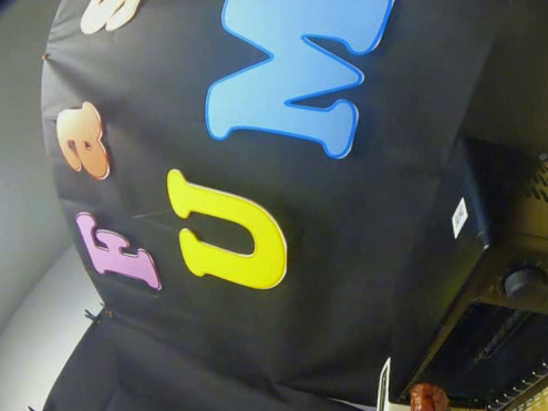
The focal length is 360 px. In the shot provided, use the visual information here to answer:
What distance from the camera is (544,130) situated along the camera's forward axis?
401 millimetres

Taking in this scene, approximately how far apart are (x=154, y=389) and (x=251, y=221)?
3.769 feet

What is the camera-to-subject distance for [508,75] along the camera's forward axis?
39.0 centimetres

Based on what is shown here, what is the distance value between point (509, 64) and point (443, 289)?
1.216 feet

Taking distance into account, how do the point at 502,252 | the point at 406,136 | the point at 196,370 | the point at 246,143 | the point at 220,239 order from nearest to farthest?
the point at 502,252
the point at 406,136
the point at 246,143
the point at 220,239
the point at 196,370

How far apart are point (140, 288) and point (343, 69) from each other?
38.90 inches

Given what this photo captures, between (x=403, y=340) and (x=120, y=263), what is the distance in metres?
0.96

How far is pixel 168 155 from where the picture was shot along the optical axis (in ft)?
2.43

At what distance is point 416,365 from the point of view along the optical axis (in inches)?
13.36

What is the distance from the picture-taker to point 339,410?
2.991ft

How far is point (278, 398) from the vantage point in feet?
3.27

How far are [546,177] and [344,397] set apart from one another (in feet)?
3.06

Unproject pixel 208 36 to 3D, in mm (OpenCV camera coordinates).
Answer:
(-153, -342, 569)

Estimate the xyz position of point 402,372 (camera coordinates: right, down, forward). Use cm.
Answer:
(15.1, 24.0, 37.9)

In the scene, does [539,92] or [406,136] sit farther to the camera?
[406,136]

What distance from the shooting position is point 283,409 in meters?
0.98

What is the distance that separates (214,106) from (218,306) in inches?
23.96

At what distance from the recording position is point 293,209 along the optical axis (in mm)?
680

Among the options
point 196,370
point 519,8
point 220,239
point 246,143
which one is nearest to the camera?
point 519,8

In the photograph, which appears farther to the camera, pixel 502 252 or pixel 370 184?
pixel 370 184

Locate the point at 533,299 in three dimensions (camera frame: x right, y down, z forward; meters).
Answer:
(0.203, 0.082, 0.216)

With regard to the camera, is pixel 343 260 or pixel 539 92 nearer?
pixel 539 92

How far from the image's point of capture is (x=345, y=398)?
914mm
